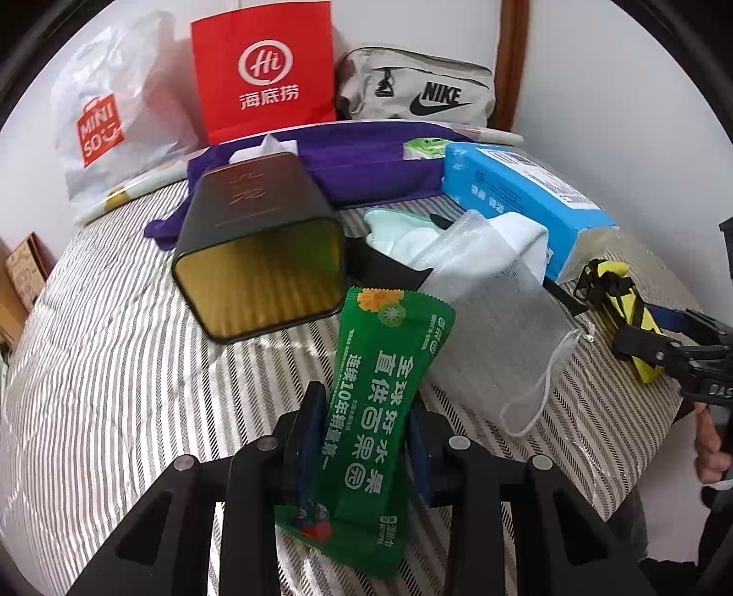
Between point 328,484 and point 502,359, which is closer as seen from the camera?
point 328,484

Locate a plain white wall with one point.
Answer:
[595, 68]

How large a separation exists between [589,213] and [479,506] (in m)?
0.210

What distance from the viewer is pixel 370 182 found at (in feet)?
0.744

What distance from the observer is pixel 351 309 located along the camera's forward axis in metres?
0.107

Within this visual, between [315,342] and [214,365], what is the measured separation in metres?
0.057

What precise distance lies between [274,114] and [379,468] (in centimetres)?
49.9

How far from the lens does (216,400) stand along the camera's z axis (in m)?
0.123

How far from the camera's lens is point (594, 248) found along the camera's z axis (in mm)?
160

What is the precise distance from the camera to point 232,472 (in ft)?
0.199

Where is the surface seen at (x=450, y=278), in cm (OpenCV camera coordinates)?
(4.5, -2.0, 14.0)

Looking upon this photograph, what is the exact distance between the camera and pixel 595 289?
16.1 centimetres

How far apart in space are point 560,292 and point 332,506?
7.19 inches

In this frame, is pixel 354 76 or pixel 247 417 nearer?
pixel 247 417

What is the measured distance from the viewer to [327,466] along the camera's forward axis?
0.296 feet

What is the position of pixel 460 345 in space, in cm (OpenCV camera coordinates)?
(5.3, 1.5, 14.5)

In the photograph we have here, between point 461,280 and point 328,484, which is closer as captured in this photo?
point 328,484

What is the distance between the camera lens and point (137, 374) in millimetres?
128
